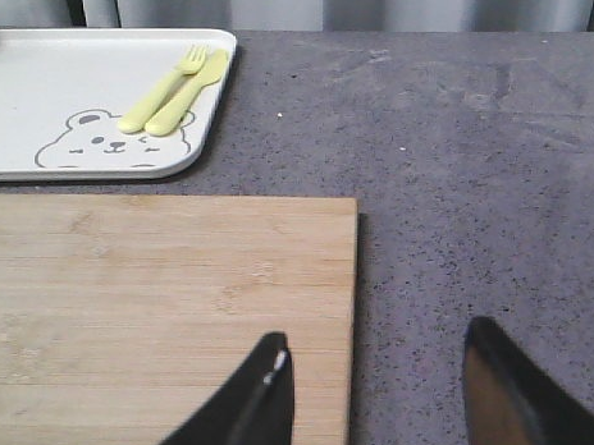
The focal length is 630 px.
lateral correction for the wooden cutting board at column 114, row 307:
left
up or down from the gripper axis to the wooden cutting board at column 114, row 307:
down
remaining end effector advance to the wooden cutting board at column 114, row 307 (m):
0.20
